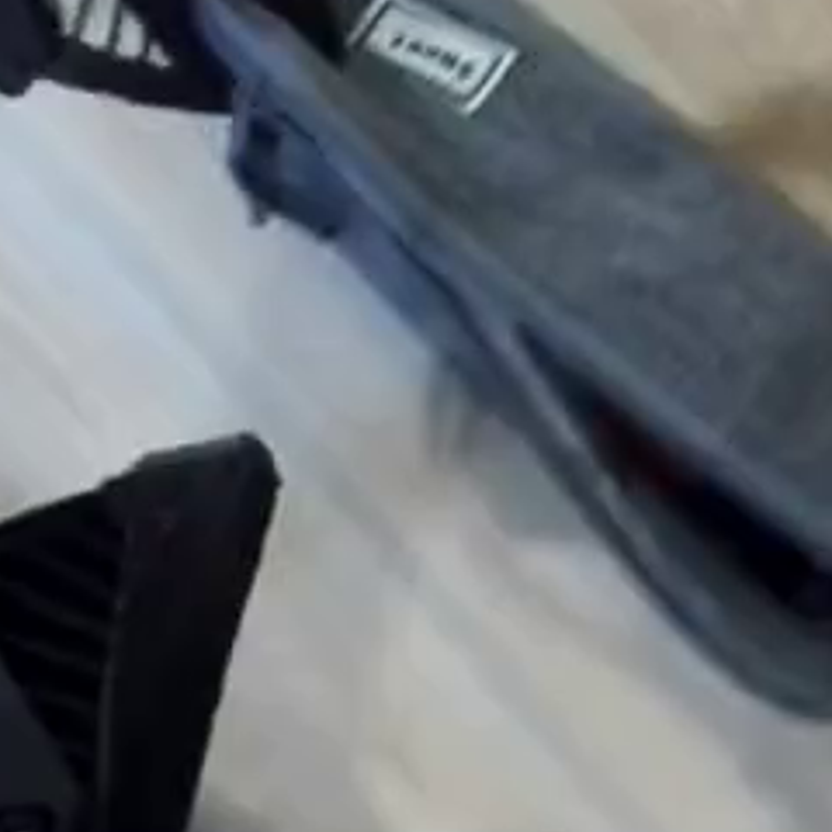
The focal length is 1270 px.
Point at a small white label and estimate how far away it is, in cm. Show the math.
Location: (442, 50)
Edge pixels: (367, 7), (498, 85)
Size in pixels = √((498 - 367)² + (85 - 7)²) = 152 px
Physical size ≈ 3.8 cm
Depth = focal length · physical size / size in pixels = 1270 · 3.8 / 152 = 31.8 cm
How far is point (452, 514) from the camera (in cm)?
37.3
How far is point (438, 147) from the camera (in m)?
0.28
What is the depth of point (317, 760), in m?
0.40
